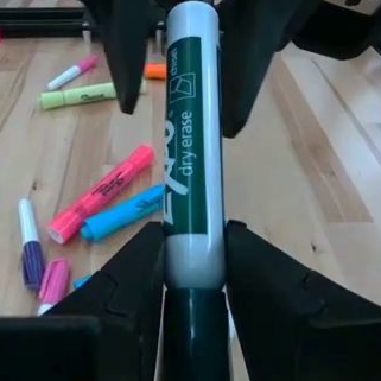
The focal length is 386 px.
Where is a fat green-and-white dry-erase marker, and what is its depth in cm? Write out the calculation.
Location: (192, 148)
Edge pixels: (164, 193), (222, 191)
Span in the image = √((222 - 164)² + (193 - 191)²) = 58 px
True span ≈ 1.6 cm
Depth = focal length × true span / span in the image = 386 × 1.6 / 58 = 10.6 cm
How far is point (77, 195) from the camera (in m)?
0.327
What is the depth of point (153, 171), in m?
0.352
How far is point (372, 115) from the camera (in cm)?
42.1
